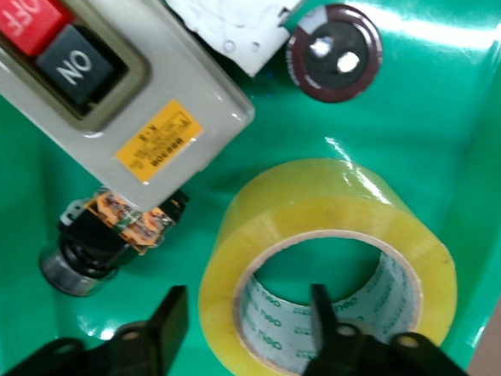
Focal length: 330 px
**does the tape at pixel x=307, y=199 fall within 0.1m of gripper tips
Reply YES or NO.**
YES.

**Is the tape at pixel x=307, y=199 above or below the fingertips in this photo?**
Above.

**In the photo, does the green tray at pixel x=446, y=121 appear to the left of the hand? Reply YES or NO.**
NO.

